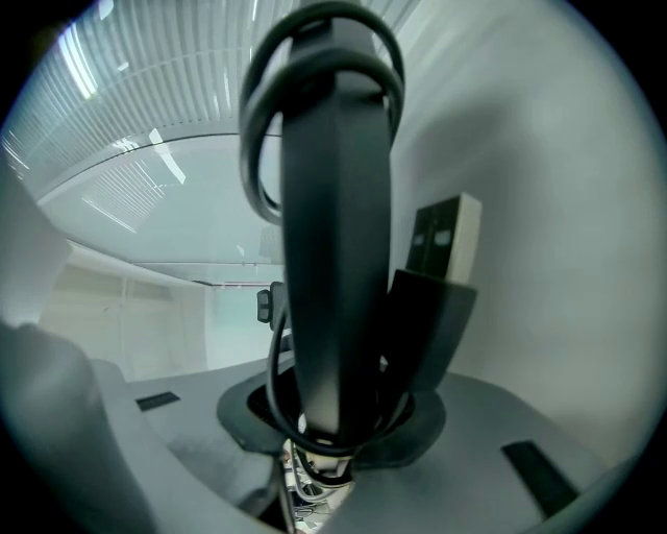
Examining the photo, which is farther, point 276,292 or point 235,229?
point 276,292

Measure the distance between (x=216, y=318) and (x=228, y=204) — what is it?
313.9 cm

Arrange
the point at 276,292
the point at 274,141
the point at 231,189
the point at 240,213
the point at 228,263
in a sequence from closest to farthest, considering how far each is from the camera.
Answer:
the point at 274,141 < the point at 231,189 < the point at 240,213 < the point at 228,263 < the point at 276,292

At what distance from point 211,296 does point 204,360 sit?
1.294m

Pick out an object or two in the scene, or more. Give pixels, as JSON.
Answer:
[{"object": "keyboard", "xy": [334, 209]}, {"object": "USB plug", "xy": [444, 234]}]

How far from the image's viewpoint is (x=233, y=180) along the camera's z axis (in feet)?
1.133

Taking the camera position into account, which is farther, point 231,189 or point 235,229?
point 235,229

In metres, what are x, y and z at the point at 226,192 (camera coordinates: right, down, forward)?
(-0.317, -0.228, 0.382)

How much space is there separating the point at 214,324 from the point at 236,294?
75.6cm

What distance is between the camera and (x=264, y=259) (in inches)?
43.45

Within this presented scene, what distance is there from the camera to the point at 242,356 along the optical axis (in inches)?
101.17

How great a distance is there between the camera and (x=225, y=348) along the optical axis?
8.248ft

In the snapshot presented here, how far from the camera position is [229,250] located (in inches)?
34.17

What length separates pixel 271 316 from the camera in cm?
154.0

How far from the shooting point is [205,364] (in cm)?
231.8

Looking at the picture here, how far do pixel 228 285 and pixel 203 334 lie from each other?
112.0cm

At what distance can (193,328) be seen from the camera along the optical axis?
2411 millimetres

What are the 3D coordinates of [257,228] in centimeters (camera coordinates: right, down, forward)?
(-33.6, -18.0, 63.5)
